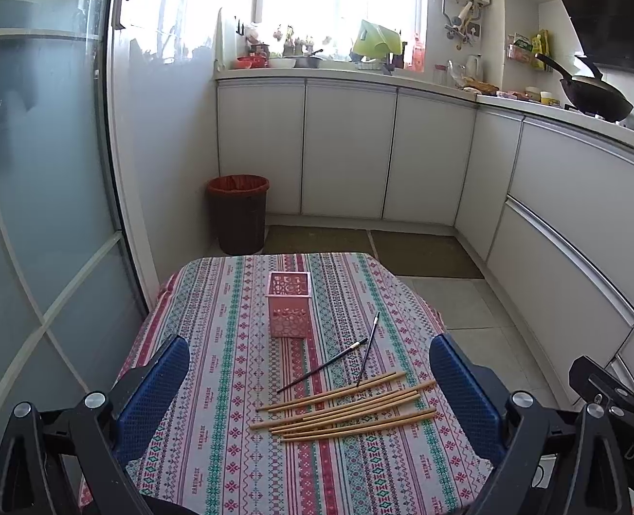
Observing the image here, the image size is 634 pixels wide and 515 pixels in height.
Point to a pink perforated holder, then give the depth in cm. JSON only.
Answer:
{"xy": [289, 305], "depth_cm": 50.6}

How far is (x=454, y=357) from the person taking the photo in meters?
0.094

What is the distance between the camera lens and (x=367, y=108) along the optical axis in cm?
119.4

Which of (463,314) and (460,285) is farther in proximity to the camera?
(460,285)

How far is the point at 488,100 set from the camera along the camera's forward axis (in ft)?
3.332

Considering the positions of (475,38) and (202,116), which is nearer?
(202,116)

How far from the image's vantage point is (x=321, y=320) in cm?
59.4

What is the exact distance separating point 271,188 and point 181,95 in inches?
25.72

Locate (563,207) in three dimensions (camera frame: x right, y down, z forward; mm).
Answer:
(745, -150, 671)

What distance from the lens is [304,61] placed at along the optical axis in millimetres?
1373

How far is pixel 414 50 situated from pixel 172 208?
1.690 metres

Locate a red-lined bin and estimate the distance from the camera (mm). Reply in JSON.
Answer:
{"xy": [238, 212], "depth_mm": 1163}

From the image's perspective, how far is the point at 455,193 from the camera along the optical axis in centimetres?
139.1

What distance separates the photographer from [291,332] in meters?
0.540

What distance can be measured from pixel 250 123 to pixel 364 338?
1.085m

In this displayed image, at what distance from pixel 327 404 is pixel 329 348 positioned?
119mm

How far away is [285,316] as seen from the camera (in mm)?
519

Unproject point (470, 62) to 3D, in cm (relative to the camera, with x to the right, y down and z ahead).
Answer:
(93.9, -118.3, 136.4)

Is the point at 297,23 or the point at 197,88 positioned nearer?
the point at 197,88

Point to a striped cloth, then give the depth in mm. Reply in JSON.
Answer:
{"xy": [214, 448], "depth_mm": 341}

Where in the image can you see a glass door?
(19, 205)
